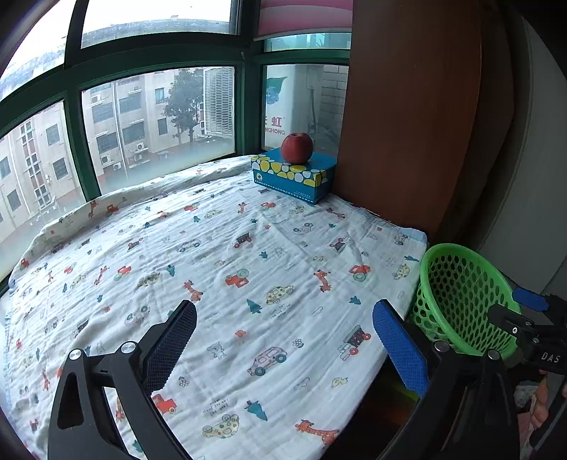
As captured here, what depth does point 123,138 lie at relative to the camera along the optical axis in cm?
47.2

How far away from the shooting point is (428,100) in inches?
11.75

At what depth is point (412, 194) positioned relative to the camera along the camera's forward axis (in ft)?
1.411

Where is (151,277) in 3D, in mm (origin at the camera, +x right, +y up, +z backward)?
(-244, -67, -347)

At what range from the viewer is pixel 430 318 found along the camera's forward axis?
262 mm

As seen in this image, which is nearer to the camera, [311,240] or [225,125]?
[311,240]

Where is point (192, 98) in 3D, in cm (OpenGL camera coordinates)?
(-31.1, 49.0, -58.6)

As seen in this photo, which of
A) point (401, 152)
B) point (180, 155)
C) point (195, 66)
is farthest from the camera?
point (180, 155)

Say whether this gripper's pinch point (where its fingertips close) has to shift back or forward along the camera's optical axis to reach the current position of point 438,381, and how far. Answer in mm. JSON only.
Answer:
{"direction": "back", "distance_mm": 85}

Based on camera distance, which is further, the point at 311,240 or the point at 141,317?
the point at 311,240

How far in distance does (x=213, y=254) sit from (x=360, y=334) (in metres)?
0.294

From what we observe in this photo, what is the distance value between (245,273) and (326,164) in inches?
14.46

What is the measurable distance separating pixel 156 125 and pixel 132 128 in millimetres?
88

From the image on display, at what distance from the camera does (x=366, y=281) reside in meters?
0.350

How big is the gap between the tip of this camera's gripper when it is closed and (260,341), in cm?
17.7

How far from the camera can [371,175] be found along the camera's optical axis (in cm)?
48.2

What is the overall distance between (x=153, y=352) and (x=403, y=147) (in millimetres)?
515

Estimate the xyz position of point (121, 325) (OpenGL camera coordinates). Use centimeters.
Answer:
(-26.0, -13.7, -26.0)

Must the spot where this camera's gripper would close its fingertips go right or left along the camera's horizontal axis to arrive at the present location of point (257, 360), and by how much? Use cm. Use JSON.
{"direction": "left", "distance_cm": 3.3}

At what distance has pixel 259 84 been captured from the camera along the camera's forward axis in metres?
0.691

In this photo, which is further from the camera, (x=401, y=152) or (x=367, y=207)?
(x=367, y=207)

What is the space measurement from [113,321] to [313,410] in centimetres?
32.9

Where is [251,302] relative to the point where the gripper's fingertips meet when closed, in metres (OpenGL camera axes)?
(-0.048, -0.059, -0.194)

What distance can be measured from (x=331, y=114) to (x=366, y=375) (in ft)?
4.172

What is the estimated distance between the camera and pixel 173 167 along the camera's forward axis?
67.1 centimetres

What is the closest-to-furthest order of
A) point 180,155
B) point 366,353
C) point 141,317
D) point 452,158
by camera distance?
1. point 366,353
2. point 141,317
3. point 452,158
4. point 180,155

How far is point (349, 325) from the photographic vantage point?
0.935 feet
